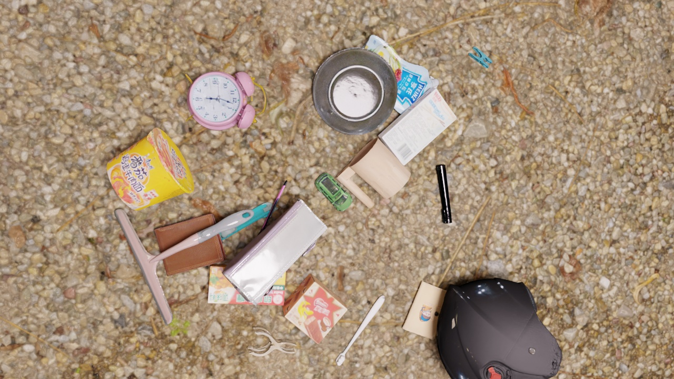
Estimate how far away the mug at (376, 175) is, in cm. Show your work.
Endpoints: (354, 196), (395, 155)
Real span ≈ 12.0 cm
Apparent span = √((395 − 354)² + (196 − 155)²) = 58 px
Focal length ≈ 480 px
Distance from the camera = focal length × real span ÷ apparent span = 480 × 12.0 ÷ 58 = 99.3 cm
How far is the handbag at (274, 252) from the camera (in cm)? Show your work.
Endpoints: (312, 211), (237, 289)
Real span ≈ 21.0 cm
Apparent span = √((312 − 237)² + (289 − 211)²) = 108 px
Distance from the camera = focal length × real span ÷ apparent span = 480 × 21.0 ÷ 108 = 93.3 cm
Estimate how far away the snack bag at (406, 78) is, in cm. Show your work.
Endpoints: (371, 35), (418, 98)
Real span ≈ 16.8 cm
Apparent span = √((418 − 371)² + (98 − 35)²) = 79 px
Distance from the camera = focal length × real span ÷ apparent span = 480 × 16.8 ÷ 79 = 102.1 cm
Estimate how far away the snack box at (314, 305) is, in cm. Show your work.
Endpoints: (293, 292), (334, 326)
Real span ≈ 11.1 cm
Apparent span = √((334 − 293)² + (326 − 292)²) = 53 px
Distance from the camera = focal length × real span ÷ apparent span = 480 × 11.1 ÷ 53 = 100.5 cm
